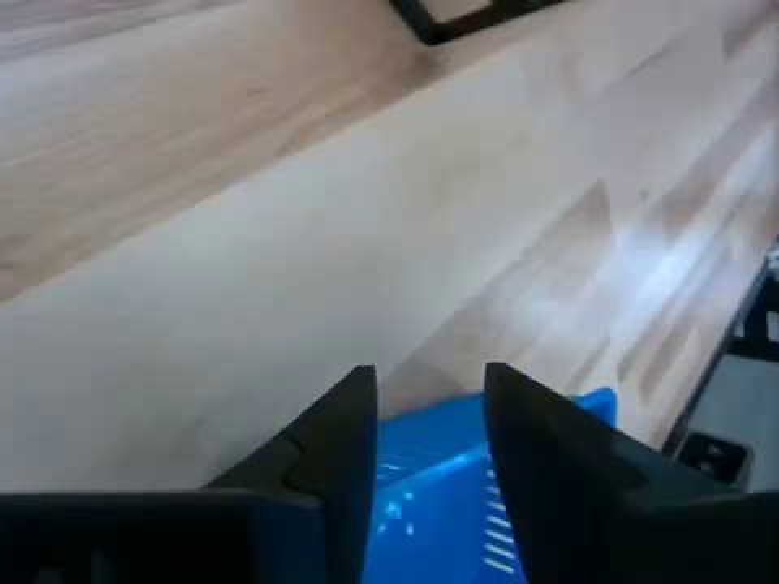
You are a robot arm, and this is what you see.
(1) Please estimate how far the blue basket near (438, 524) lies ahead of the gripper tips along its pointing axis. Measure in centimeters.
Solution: About 8.1 centimeters along the axis.
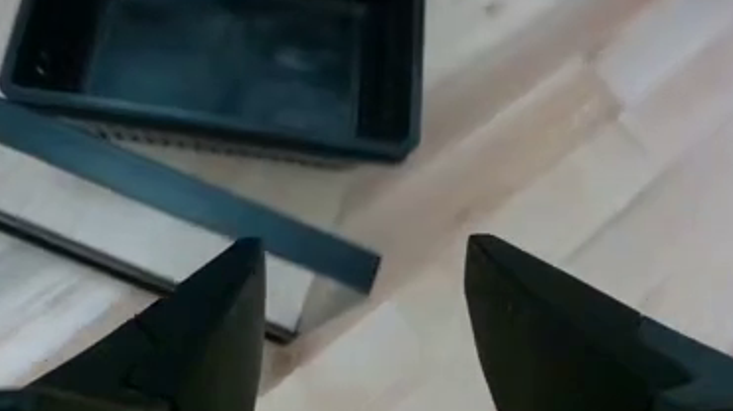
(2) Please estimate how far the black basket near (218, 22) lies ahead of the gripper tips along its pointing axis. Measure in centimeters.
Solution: About 22.1 centimeters along the axis.
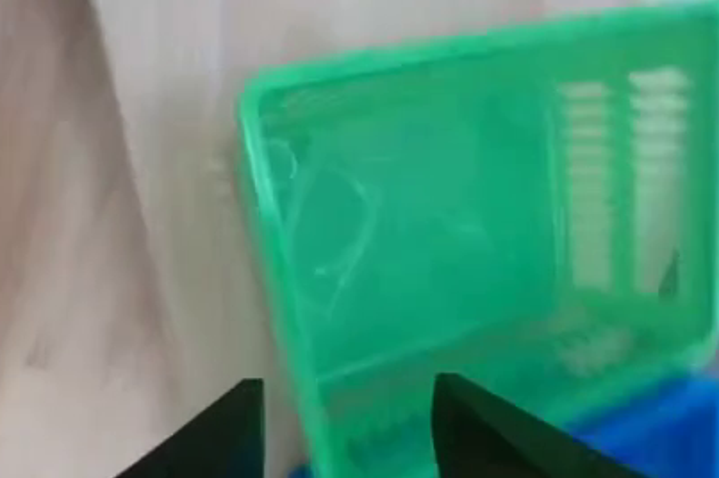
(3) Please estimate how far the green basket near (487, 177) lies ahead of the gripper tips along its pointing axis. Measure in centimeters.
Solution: About 14.4 centimeters along the axis.
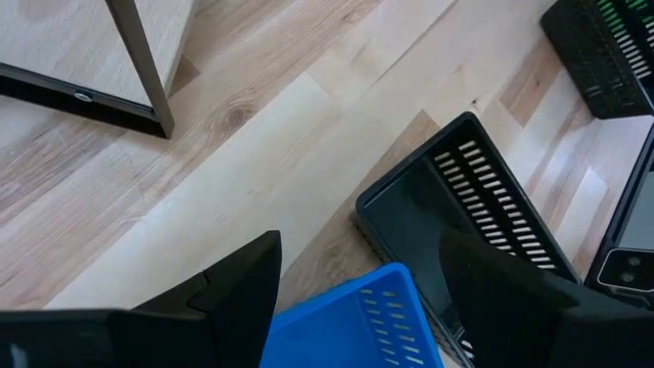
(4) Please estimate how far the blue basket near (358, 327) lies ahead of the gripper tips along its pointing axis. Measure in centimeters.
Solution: About 8.5 centimeters along the axis.
